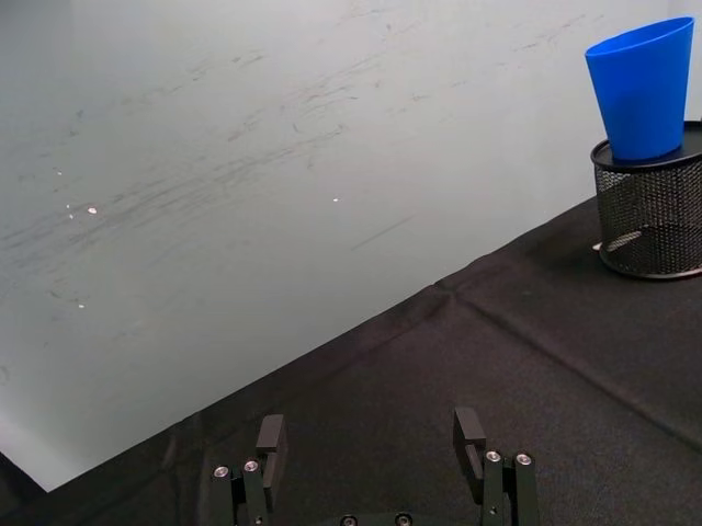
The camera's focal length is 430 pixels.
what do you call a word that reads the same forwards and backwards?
It's called a palindrome, like "level".
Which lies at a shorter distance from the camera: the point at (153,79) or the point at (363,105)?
The point at (153,79).
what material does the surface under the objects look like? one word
Fabric
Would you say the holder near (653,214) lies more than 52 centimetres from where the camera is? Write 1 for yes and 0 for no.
0
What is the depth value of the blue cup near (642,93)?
Around 28.8 centimetres.
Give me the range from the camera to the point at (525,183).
Around 81.8 centimetres.
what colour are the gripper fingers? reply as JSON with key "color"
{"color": "black"}
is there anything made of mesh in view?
Yes, there's a round mesh container on the right side.
